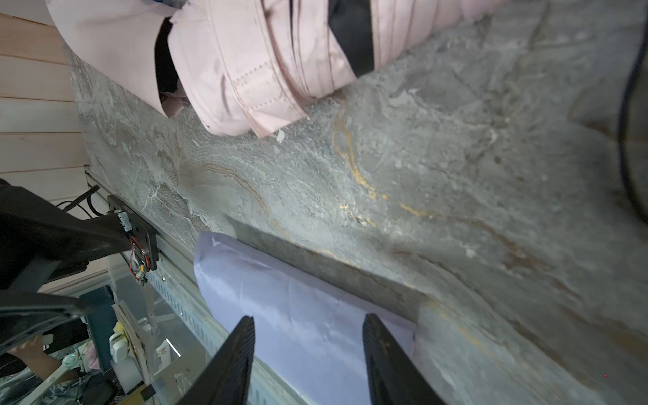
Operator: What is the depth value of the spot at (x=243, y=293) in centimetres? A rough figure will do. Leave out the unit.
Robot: 15
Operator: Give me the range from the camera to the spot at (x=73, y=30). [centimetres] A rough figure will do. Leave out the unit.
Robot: 20
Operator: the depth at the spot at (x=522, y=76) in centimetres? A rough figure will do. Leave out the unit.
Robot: 8
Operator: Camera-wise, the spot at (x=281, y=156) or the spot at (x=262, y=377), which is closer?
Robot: spot at (x=281, y=156)
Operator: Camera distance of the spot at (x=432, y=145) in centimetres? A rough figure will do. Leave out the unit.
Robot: 10
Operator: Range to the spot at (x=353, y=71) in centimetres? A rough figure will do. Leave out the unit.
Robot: 9
